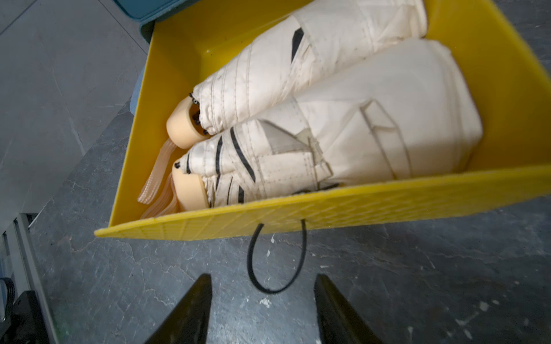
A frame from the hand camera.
how far do I still have to push forward to be even with the yellow plastic drawer located at 182,67
Answer: 14.1 cm ahead.
Looking down from my wrist, is the yellow plastic drawer located at 182,67 off to my left? Write 1 for yes and 0 for no.
Answer: 1
From the hand camera, give the yellow plastic drawer located at 182,67's vertical offset from the gripper centerline.
Answer: 8.9 cm up in the tool frame.
